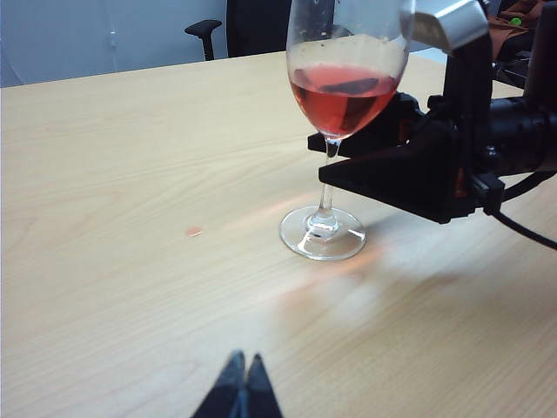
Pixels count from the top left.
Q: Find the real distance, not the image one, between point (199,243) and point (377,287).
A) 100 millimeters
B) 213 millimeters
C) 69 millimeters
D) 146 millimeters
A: D
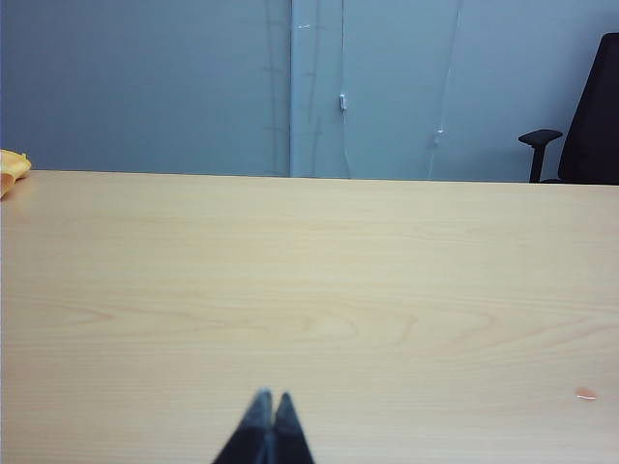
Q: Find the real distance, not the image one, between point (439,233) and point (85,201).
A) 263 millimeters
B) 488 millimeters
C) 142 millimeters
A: B
